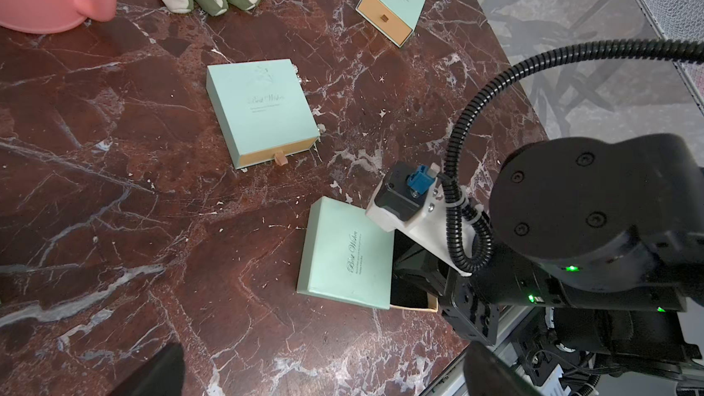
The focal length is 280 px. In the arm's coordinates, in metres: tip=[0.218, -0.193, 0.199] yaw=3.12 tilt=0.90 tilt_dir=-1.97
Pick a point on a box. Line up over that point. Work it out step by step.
Box: pixel (263, 111)
Where the gripper would land: (237, 327)
Gap right in the picture ~ 0.001 m
Gap up in the picture ~ 0.192 m
Picture right, in the arm's axes = (cos(yaw), sin(yaw)) = (cos(3.12), sin(3.12)) = (-1.000, 0.022)
Picture up, in the arm's axes = (-sin(yaw), cos(yaw)) = (-0.022, -1.000)
Move = gap right * picture right + gap up * picture up = 0.001 * (-1.000, 0.022) + 0.192 * (-0.022, -1.000) = (-0.005, -0.192) m
Target = tip + move = (0.218, -0.193) + (-0.005, -0.192) = (0.213, -0.385) m
Distance to move = sqrt((-0.005)**2 + (-0.192)**2) = 0.192 m
Already lined up (within 0.02 m)? 0.192 >= 0.02, so no
